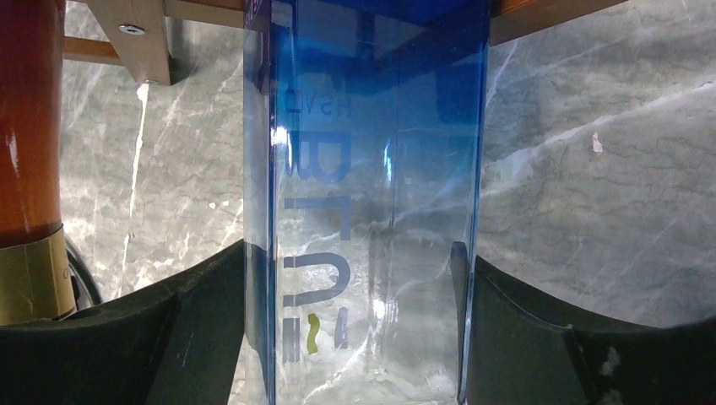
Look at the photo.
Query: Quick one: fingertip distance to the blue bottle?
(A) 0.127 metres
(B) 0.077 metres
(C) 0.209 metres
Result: B
